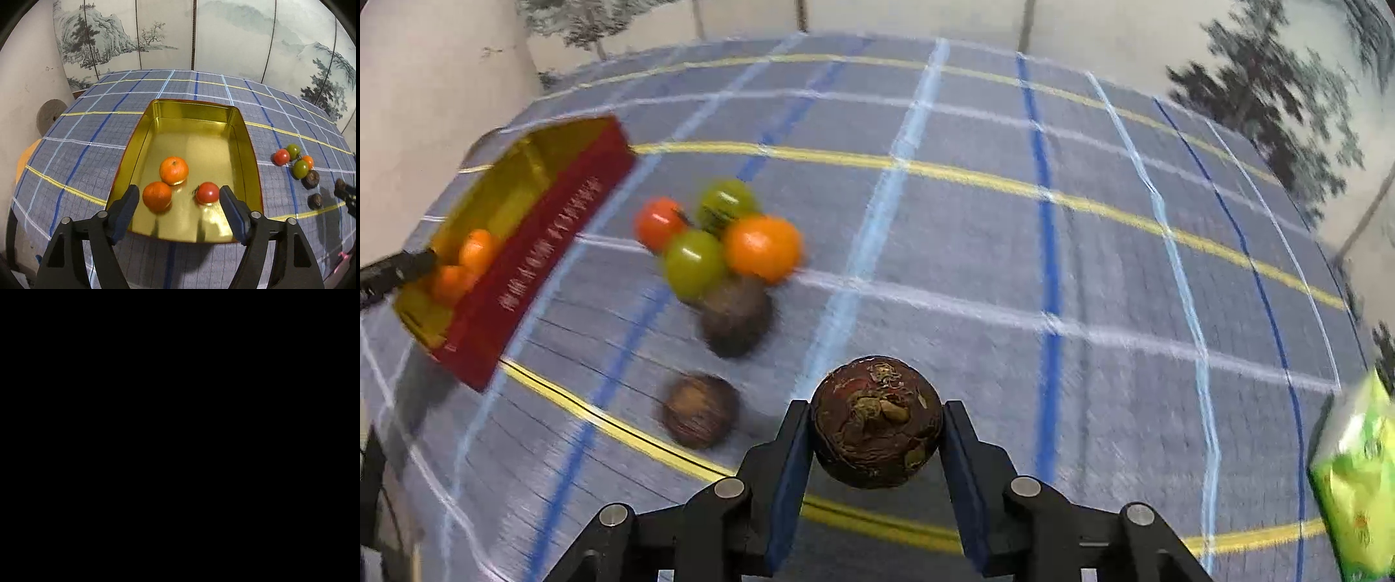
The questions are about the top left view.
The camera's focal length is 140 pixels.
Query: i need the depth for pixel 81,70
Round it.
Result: 38 in.
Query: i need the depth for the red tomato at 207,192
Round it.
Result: 6 in.
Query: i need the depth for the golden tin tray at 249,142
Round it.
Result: 7 in.
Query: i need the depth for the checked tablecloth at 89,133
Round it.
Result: 11 in.
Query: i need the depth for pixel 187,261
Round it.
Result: 5 in.
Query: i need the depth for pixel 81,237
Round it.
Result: 2 in.
